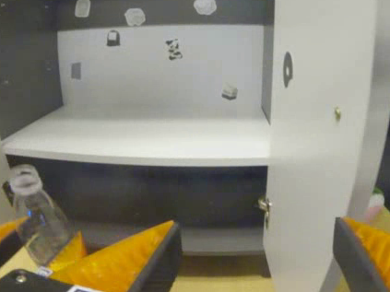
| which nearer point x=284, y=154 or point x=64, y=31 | Point x=284, y=154 |
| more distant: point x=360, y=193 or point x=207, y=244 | Point x=207, y=244 |
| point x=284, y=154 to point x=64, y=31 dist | 610 mm |
